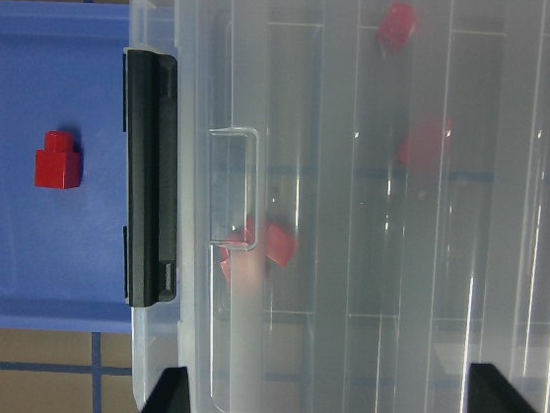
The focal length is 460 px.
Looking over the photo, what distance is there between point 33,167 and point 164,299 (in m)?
0.27

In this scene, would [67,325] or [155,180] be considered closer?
[155,180]

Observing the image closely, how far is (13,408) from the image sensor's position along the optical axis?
532 mm

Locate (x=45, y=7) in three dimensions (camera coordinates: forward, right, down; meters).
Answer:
(0.450, -0.221, -0.193)

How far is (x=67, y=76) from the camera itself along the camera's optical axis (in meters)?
0.48

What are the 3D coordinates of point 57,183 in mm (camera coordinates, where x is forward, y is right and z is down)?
(468, -219, -23)

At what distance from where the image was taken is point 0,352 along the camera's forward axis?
52.3 cm

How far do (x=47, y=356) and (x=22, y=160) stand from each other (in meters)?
0.22

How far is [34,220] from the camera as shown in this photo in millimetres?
501

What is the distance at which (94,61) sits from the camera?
47.6 centimetres

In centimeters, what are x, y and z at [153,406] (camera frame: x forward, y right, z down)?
(12.1, -3.2, 5.3)

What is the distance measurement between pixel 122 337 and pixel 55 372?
0.09m

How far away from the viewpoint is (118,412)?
1.731 feet

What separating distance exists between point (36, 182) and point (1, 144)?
0.07m

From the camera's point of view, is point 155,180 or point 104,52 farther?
point 104,52

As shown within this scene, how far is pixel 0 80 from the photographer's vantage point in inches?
19.00

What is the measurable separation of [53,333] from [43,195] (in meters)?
0.15

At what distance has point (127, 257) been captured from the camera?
0.32m

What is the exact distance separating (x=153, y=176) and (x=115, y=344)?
0.29m

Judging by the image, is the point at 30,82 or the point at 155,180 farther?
the point at 30,82

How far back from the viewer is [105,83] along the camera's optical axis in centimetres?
47.9
